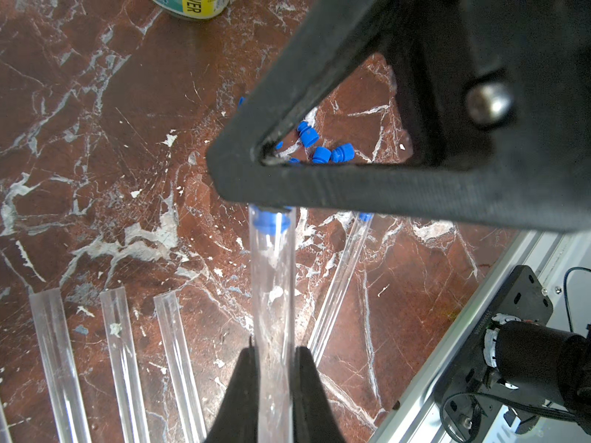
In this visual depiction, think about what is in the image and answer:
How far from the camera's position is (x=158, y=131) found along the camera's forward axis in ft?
0.647

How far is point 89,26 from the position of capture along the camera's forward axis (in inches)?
7.32

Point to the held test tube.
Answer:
(272, 287)

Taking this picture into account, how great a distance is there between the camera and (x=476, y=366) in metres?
0.280

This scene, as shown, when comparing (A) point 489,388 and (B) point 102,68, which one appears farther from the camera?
(A) point 489,388

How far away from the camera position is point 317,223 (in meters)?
0.242

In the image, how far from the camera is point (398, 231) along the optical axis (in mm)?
277

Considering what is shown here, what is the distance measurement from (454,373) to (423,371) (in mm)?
31

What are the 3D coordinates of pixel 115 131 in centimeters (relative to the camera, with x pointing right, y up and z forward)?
(-14.3, 6.6, 18.5)

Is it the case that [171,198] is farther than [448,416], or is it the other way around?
[448,416]

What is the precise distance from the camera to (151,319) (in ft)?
0.594

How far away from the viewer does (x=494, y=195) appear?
0.154 feet

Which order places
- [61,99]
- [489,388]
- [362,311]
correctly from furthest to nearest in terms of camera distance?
1. [489,388]
2. [362,311]
3. [61,99]

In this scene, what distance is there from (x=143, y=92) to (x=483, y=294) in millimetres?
405

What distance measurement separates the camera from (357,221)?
257 millimetres

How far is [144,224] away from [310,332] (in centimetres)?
16.5

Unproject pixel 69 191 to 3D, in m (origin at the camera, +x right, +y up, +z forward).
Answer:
(-0.166, 0.021, 0.170)

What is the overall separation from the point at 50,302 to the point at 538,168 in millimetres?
244
